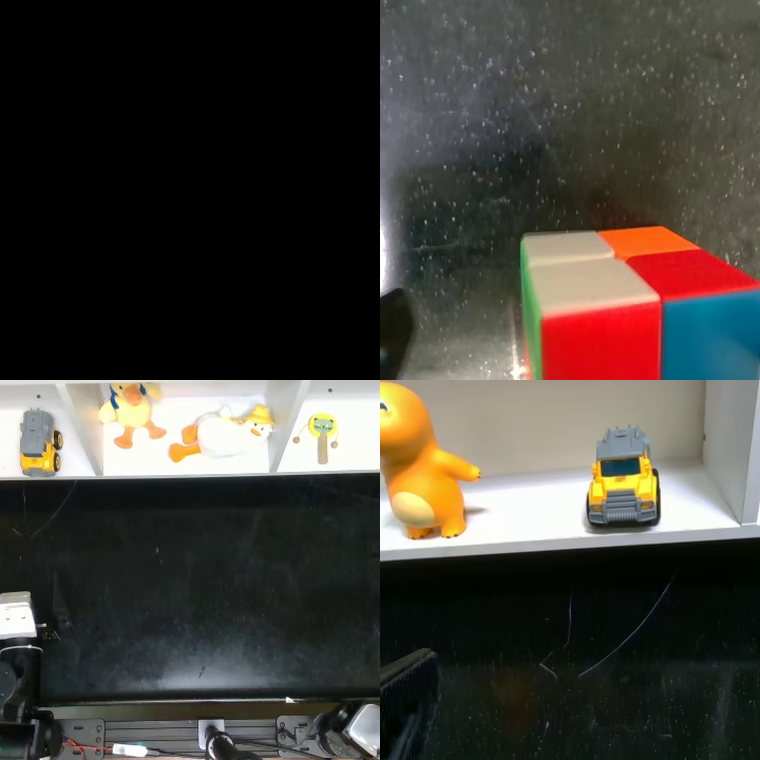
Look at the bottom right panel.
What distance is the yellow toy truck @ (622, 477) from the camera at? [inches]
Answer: Approximately 11.1 in.
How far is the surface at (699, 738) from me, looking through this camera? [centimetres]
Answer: Approximately 23.1 cm.
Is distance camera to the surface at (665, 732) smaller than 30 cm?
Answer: Yes.
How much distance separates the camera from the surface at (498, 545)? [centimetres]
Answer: Approximately 31.6 cm.
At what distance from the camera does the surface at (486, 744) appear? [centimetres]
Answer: Approximately 25.4 cm.
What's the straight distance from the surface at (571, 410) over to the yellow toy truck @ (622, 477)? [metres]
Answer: Approximately 0.187 m.
